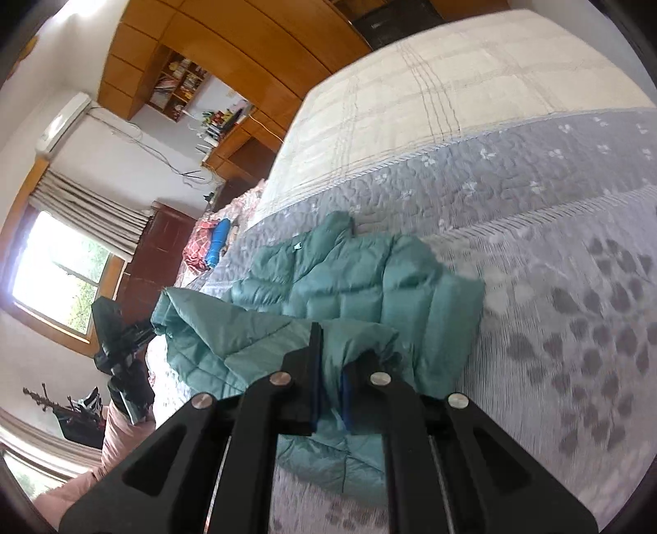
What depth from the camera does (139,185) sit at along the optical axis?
207.9 centimetres

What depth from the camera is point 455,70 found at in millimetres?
346

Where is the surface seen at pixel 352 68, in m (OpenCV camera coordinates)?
(0.079, -0.690, 0.666)

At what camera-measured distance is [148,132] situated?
6.864 feet

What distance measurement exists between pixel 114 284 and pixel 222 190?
153.8cm

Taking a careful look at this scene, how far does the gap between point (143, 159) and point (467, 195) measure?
10.317 ft

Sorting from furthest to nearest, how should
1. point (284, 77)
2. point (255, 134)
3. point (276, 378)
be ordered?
1. point (255, 134)
2. point (284, 77)
3. point (276, 378)

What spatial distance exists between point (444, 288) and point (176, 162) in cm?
316.2

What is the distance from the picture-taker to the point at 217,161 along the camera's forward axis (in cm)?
251.6

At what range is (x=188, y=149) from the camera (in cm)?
246.4

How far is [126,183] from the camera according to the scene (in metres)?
1.971

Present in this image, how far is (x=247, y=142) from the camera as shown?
2324 millimetres

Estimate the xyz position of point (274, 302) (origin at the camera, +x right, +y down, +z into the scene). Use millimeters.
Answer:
(-84, 50, 378)

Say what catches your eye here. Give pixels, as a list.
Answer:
- quilted bed (554, 197)

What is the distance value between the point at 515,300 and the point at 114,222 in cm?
284.0

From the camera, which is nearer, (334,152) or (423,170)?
(423,170)

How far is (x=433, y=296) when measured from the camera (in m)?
0.200

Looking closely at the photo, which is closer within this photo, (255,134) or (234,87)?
(234,87)
